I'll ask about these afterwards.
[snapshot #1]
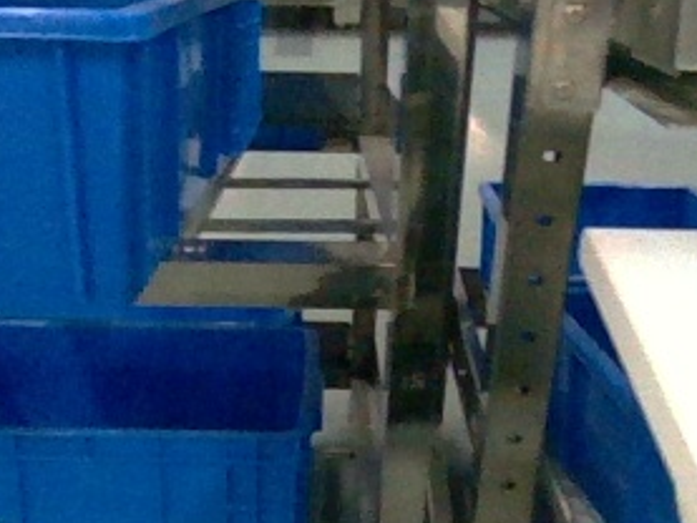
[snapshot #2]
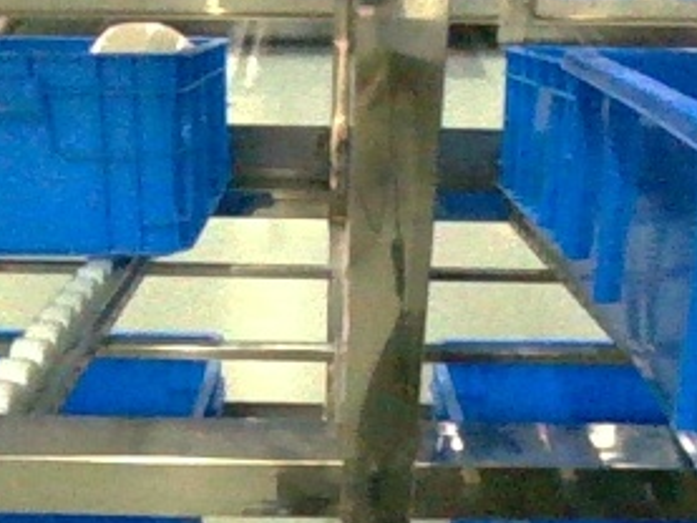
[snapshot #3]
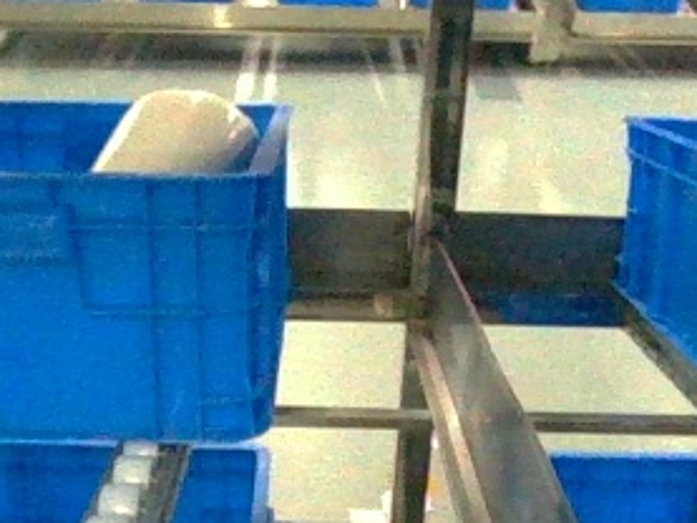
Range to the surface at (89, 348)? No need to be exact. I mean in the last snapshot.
582 mm
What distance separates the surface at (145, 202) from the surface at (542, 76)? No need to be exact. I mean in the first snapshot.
287 mm
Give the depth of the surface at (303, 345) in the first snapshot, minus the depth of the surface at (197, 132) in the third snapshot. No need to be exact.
361 mm
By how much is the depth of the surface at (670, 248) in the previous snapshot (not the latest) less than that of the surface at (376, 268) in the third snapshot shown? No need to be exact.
467 mm
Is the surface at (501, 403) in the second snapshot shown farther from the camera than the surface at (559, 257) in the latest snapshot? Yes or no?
Yes
